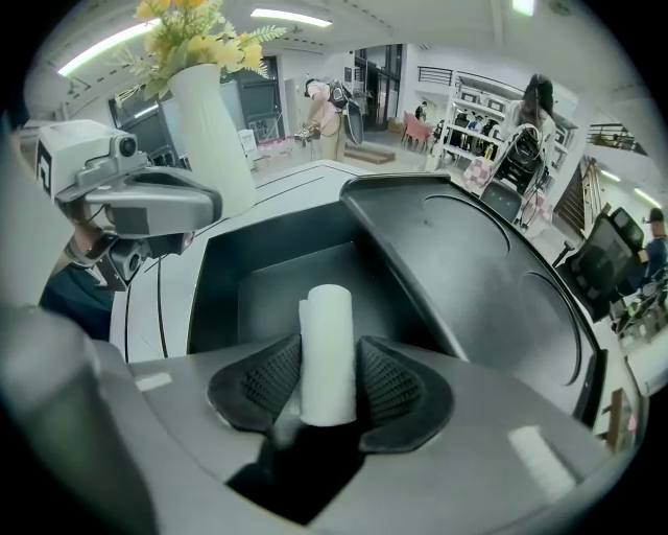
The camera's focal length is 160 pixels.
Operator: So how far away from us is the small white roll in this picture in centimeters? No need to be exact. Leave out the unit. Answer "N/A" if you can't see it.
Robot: 9
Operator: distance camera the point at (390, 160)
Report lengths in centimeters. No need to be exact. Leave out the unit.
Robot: 314
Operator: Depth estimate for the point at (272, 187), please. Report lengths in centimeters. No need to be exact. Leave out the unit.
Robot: 32
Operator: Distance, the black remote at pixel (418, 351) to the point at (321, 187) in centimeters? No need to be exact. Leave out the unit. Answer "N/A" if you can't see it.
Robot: N/A
